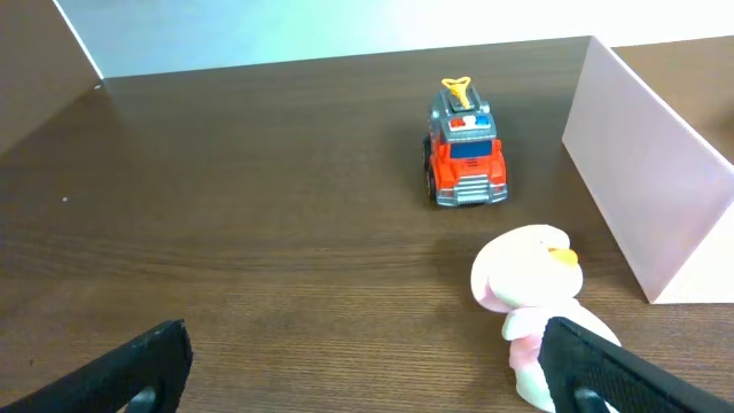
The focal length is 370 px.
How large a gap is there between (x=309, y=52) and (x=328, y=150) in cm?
27.7

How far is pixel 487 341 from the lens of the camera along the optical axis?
0.760 ft

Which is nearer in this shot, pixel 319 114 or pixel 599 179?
pixel 599 179

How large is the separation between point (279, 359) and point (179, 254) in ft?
0.474

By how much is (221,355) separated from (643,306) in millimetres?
276

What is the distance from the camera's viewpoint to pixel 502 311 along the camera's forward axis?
0.232 m

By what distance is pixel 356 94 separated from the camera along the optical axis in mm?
492

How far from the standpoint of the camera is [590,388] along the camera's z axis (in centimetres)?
7.6

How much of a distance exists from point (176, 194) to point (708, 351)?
0.440 m

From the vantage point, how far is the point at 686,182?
0.202 m

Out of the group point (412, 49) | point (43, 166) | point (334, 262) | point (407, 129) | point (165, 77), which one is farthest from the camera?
point (165, 77)

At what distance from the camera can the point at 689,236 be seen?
202 mm

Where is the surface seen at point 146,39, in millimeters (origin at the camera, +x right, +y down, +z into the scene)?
(-371, -280, 615)

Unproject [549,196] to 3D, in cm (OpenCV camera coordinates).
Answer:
(15.4, -0.9, 31.6)

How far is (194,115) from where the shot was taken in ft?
1.669

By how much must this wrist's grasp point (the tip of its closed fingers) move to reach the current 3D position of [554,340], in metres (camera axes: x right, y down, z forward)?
(0.046, -0.001, -0.005)

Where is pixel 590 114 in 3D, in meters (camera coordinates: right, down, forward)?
(0.186, -0.078, 0.310)

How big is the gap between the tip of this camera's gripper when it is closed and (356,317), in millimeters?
166

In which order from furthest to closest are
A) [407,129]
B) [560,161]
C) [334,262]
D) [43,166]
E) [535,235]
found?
[43,166] > [407,129] > [560,161] > [334,262] > [535,235]

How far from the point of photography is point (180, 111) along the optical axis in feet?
1.717

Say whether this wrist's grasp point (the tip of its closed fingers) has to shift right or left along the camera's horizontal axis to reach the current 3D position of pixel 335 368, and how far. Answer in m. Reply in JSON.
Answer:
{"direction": "left", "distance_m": 0.020}

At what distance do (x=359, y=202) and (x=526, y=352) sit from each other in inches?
7.41

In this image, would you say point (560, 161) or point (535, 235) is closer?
point (535, 235)

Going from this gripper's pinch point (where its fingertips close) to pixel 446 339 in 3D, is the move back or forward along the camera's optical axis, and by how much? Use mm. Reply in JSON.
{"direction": "forward", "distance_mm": 141}

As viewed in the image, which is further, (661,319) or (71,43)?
(71,43)

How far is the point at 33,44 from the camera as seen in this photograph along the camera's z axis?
0.552 metres

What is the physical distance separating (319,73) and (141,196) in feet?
0.988
